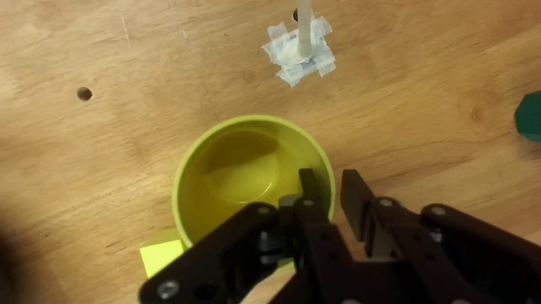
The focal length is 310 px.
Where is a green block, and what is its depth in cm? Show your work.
Pixel: (528, 110)
Edges: (527, 94), (527, 138)
Apparent span = 138 - 94 = 44 px
Physical span ≈ 3.3 cm
Depth = focal length · physical span / apparent span = 310 · 3.3 / 44 = 23.2 cm
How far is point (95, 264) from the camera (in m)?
0.234
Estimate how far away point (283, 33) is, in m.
0.217
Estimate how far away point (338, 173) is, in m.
0.235
